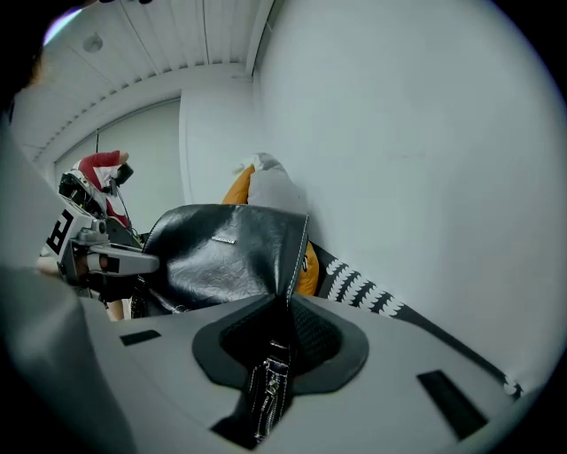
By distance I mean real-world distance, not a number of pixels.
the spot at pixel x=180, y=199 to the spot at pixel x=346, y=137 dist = 1914 mm.
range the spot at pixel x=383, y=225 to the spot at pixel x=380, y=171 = 141 mm.
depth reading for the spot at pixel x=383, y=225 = 308 mm.
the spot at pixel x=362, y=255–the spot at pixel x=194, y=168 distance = 1755 mm.
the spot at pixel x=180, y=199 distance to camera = 1466 mm.
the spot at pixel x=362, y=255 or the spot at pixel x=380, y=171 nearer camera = The spot at pixel x=380, y=171.
